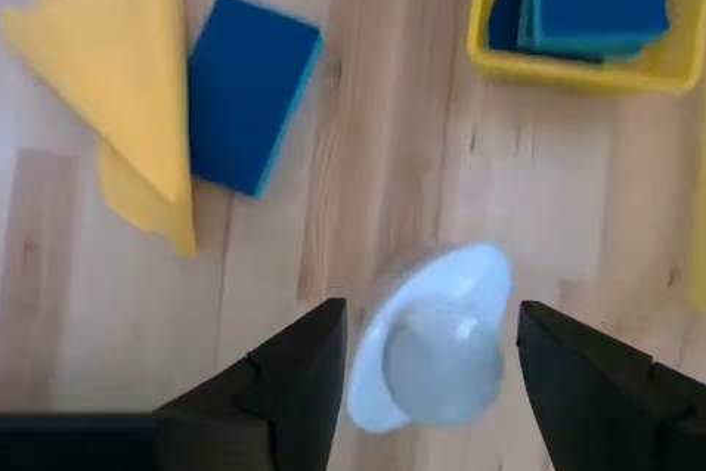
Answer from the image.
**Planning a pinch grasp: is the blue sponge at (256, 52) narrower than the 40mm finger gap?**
no

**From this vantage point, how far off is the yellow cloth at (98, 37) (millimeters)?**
roughly 269mm

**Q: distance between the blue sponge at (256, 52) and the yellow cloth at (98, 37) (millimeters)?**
roughly 88mm

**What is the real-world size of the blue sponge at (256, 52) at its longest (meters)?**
roughly 0.104m

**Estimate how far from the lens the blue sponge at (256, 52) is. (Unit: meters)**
roughly 0.275m

